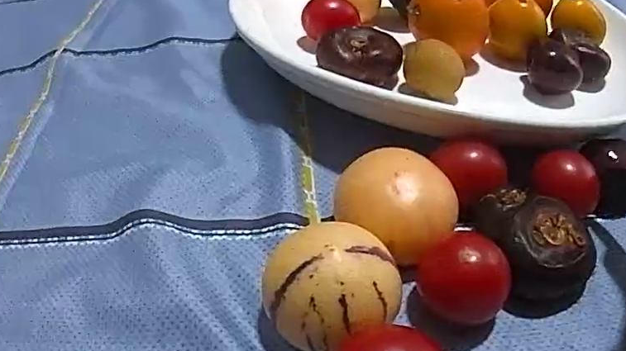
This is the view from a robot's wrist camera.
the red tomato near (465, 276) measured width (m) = 0.028
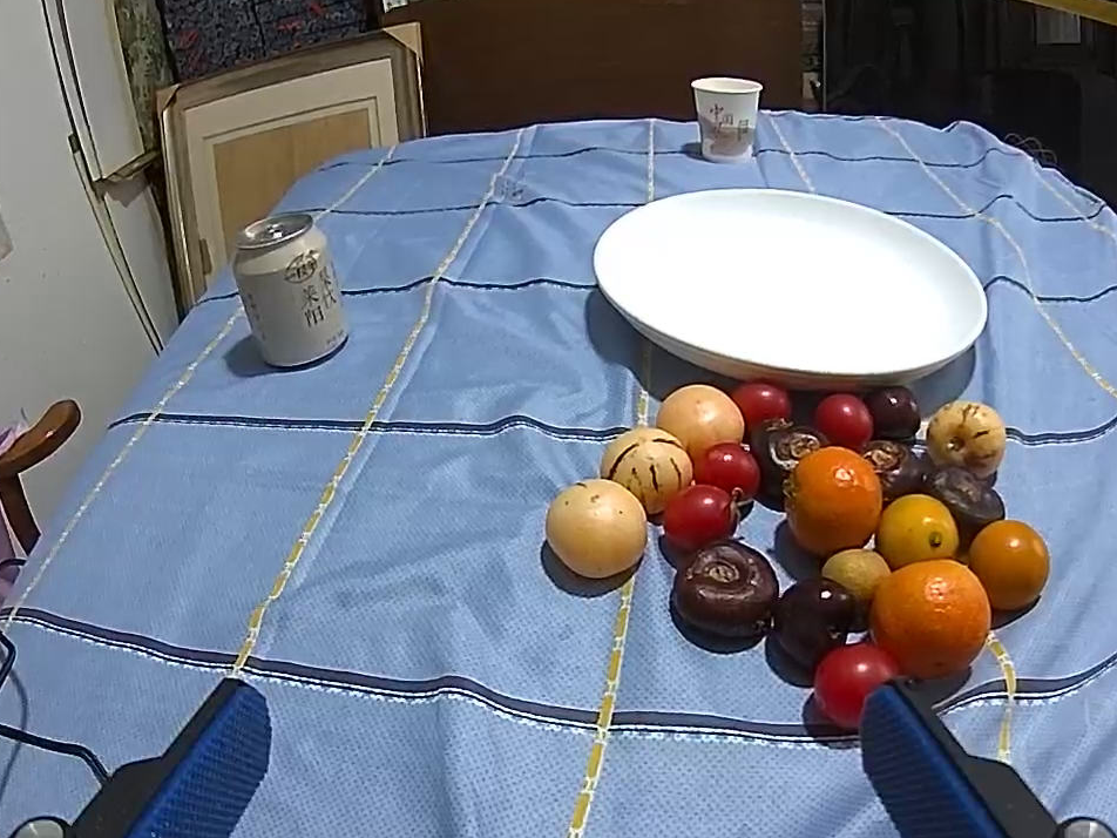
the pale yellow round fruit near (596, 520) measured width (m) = 0.041
